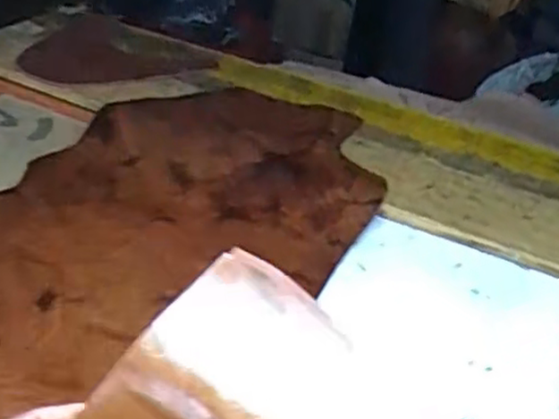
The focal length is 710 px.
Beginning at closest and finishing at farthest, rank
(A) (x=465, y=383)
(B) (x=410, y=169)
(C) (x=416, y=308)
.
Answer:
(A) (x=465, y=383), (C) (x=416, y=308), (B) (x=410, y=169)

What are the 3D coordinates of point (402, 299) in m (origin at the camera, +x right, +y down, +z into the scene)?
(0.136, 0.099, 0.781)

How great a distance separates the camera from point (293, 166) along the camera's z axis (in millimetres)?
934

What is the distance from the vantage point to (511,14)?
8.497 feet

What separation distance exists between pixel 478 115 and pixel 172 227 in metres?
0.555

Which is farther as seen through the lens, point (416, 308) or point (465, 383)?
point (416, 308)

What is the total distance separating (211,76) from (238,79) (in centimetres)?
4.3

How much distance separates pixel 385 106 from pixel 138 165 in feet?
1.298

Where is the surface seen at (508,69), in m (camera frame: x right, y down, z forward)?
(0.798, -0.489, 2.451)

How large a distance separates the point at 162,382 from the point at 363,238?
22.24 inches

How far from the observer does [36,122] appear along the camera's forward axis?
41.65 inches

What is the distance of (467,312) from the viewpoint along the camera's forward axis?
2.574 feet

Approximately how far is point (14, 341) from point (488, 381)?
0.480m

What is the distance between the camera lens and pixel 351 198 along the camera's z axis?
898 millimetres

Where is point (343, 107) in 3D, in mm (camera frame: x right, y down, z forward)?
(100, -158, 1103)

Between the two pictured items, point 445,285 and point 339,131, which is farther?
point 339,131

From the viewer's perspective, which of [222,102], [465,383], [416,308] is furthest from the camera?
[222,102]

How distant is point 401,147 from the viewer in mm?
1018

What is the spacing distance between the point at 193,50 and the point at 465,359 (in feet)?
2.424

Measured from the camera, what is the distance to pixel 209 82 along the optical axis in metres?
1.110

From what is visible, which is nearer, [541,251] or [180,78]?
[541,251]

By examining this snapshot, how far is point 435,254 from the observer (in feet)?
2.816

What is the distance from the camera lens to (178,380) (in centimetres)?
32.9
